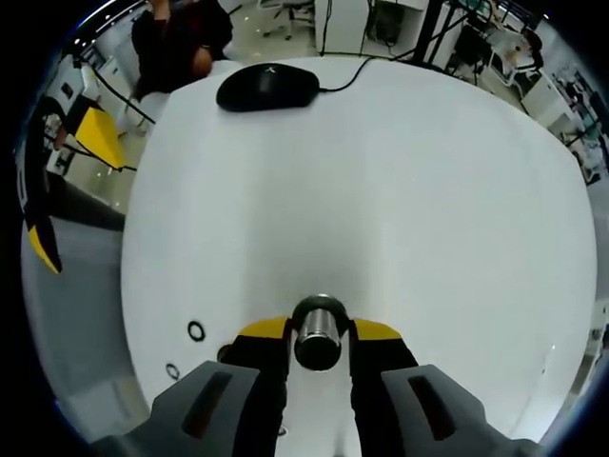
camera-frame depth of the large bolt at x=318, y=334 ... 0.073 metres
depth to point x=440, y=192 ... 0.146 metres
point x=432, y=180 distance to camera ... 0.149 metres
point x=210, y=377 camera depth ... 0.047 metres
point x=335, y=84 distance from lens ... 0.175 metres
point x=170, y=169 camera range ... 0.166 metres
